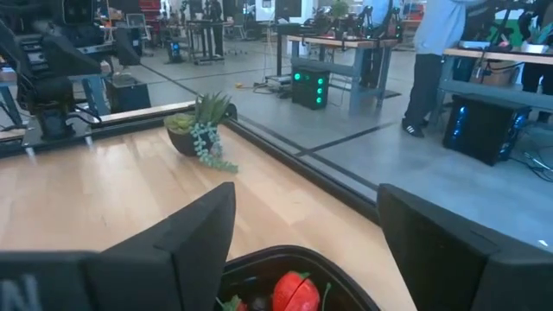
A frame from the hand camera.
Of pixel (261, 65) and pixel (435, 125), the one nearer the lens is pixel (435, 125).
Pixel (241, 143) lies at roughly 0.65 metres from the camera.
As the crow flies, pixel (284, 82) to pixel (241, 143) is 3.40 metres.
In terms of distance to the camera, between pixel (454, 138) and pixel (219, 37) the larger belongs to pixel (219, 37).
